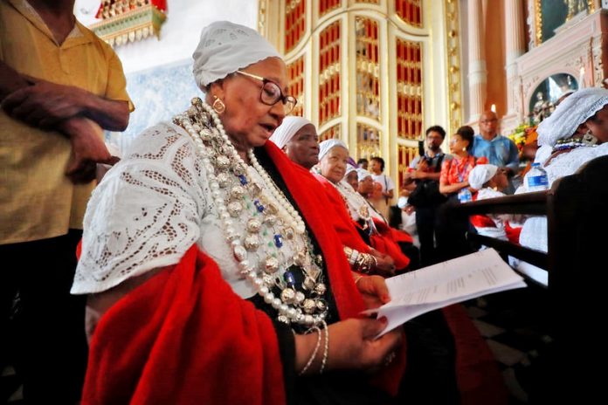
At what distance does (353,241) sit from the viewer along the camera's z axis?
4.40ft

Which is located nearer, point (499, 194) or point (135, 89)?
point (499, 194)

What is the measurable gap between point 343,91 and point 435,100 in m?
1.55

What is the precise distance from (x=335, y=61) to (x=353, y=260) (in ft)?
17.9

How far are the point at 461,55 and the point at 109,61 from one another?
18.8ft

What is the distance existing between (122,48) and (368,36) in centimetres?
540

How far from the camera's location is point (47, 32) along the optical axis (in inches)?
35.4

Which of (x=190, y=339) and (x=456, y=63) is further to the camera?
(x=456, y=63)

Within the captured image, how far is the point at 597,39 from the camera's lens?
3512mm

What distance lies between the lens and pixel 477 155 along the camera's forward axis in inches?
128

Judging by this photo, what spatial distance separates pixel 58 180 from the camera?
0.87m

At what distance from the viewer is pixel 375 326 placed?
60cm

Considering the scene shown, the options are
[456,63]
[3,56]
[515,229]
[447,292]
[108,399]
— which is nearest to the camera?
[108,399]

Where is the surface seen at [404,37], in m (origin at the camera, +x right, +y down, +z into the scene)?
(1.74, -2.87, 5.76)

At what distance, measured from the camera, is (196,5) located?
6.65 meters

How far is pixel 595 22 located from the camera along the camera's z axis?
11.5ft

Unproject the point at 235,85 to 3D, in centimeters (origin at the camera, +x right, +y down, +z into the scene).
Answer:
(-17, -28, 80)

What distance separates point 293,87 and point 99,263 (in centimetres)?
630

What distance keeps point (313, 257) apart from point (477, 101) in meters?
5.24

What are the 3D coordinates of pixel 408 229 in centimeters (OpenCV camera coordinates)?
(127, 33, 402)

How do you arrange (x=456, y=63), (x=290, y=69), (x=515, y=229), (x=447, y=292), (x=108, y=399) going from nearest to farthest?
(x=108, y=399) < (x=447, y=292) < (x=515, y=229) < (x=456, y=63) < (x=290, y=69)

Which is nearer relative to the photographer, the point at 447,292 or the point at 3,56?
the point at 447,292

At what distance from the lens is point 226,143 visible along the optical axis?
2.56ft
